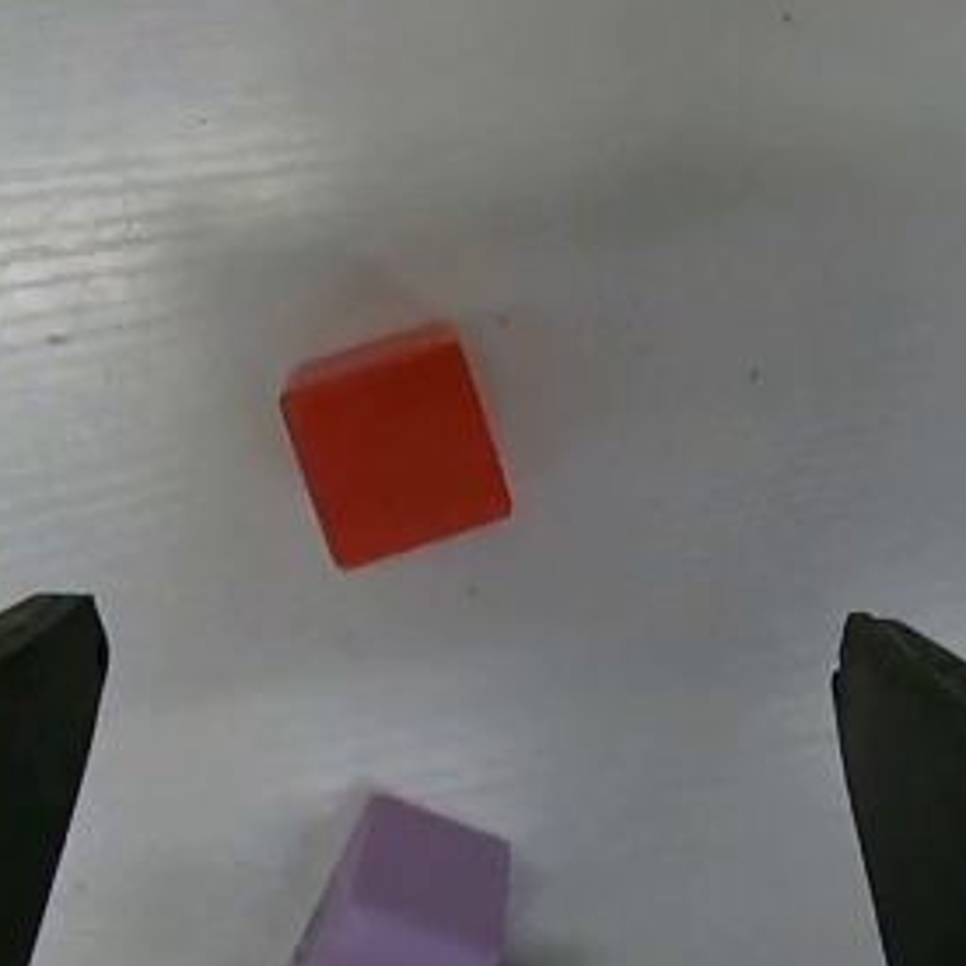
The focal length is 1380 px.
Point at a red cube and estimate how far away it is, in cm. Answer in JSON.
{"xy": [393, 442], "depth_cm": 21.4}
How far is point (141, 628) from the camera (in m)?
0.247
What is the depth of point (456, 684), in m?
0.255
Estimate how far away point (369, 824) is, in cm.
25.3
